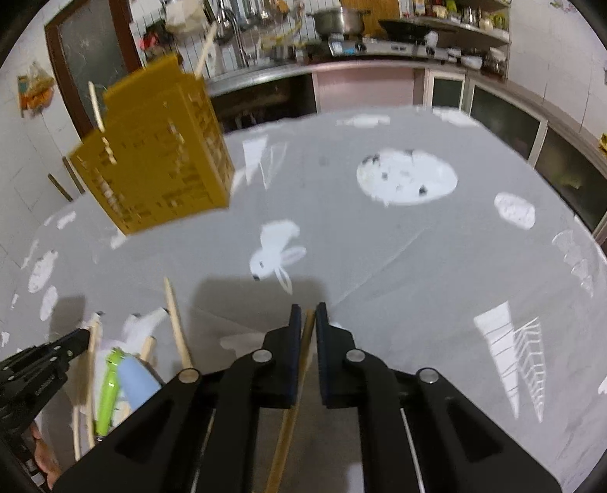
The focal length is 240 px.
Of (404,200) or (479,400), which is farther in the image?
(404,200)

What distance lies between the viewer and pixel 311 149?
27.0cm

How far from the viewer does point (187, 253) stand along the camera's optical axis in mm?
199

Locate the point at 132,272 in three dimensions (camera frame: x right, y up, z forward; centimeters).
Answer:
(-17.2, -2.6, 19.5)

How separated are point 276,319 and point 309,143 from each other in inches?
8.61

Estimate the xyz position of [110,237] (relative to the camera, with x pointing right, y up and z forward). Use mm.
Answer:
(-253, 12, 238)

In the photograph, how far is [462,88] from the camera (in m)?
0.898

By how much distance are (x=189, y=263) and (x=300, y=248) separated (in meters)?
0.098

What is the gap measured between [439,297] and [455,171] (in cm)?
16.3

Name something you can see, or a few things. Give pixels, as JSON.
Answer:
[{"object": "pot", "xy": [337, 19]}]

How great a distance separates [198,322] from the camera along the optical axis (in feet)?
0.510

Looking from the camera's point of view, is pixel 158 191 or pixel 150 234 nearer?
pixel 158 191

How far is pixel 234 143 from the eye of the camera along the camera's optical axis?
0.306 meters

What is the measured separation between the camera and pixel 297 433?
103 mm

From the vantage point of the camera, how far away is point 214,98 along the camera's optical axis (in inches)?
30.71

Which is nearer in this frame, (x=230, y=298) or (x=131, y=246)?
(x=230, y=298)

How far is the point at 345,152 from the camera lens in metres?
0.257

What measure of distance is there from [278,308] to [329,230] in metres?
0.074
